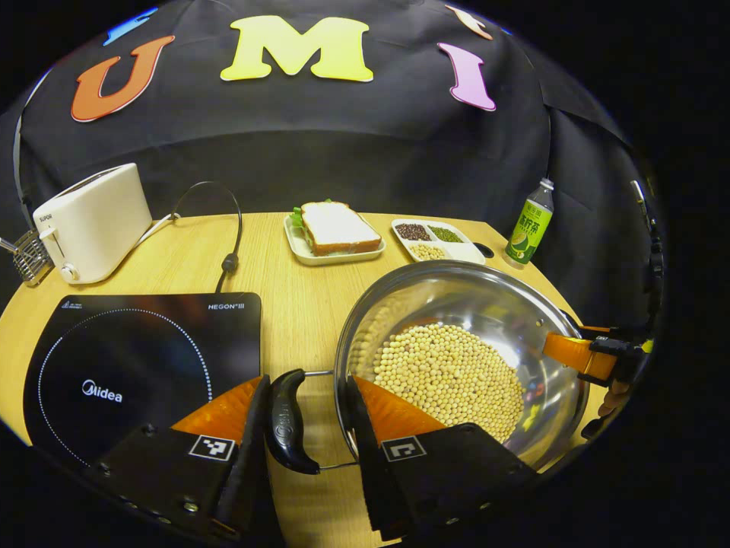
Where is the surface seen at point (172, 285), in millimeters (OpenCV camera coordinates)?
(-240, 16, 236)

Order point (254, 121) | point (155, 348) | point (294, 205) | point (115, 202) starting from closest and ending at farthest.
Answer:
point (155, 348), point (115, 202), point (254, 121), point (294, 205)

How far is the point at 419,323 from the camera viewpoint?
0.240 meters

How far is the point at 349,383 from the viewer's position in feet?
0.432

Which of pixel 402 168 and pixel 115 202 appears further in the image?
pixel 402 168

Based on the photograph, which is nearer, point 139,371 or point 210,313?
point 139,371

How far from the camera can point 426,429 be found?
0.267 ft

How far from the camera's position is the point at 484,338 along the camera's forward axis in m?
0.245

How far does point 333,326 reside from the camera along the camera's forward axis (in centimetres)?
24.2

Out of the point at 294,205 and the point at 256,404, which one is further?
the point at 294,205

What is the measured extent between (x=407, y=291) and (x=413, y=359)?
71mm

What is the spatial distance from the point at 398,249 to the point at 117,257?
453mm

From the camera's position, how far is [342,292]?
28.8 cm

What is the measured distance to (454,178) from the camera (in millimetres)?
572

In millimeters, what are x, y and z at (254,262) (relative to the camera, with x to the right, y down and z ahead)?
(-149, -18, 304)

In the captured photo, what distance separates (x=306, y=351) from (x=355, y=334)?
72 mm

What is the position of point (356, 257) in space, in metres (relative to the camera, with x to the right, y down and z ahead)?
(-0.012, -0.026, 0.336)

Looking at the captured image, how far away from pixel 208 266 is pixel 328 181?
1.188 ft

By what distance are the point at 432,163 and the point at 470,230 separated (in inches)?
8.55

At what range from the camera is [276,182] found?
1.604 feet

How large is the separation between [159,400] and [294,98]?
0.597 meters

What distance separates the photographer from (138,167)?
1.033ft

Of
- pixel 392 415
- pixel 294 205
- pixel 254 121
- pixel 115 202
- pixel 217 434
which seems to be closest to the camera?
pixel 217 434
